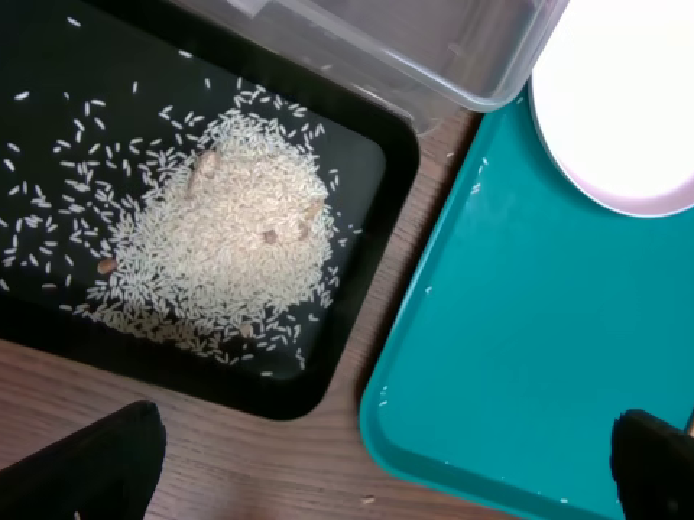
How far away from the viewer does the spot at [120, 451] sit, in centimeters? Depth: 8.4 cm.
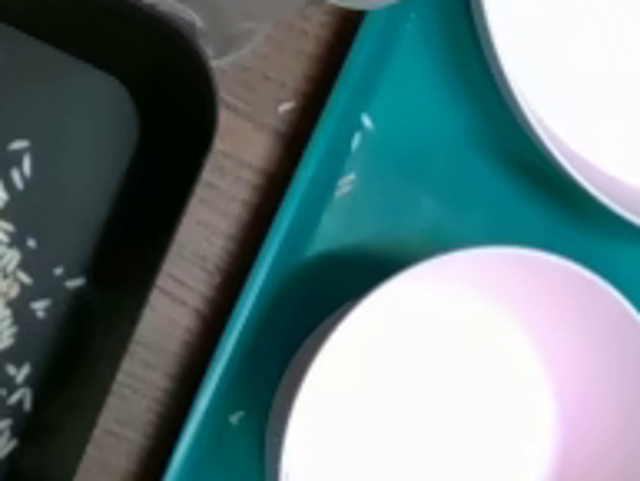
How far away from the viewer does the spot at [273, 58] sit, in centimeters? Depth: 32.4 cm.
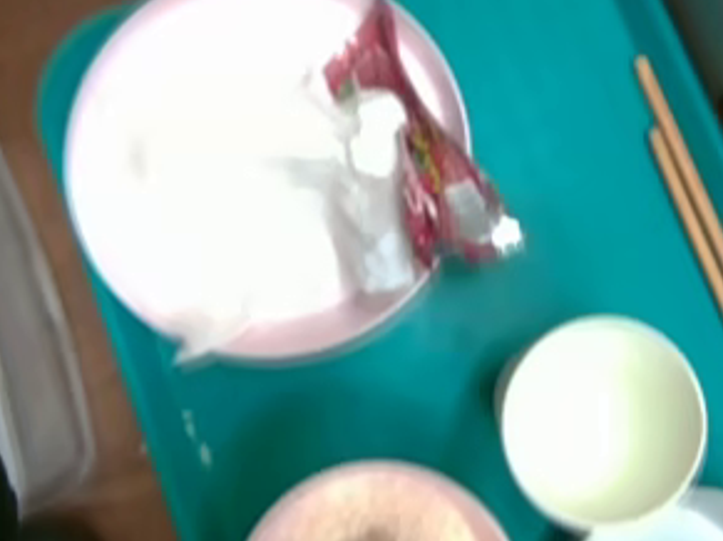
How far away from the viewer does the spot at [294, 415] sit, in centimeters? Depth: 38.9 cm.
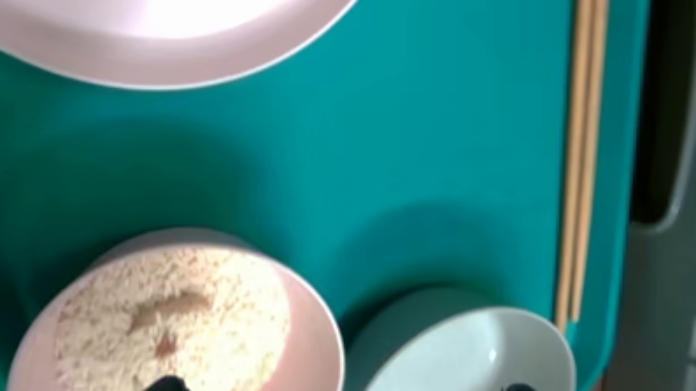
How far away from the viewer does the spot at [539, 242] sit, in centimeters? Depth: 30.4 cm.
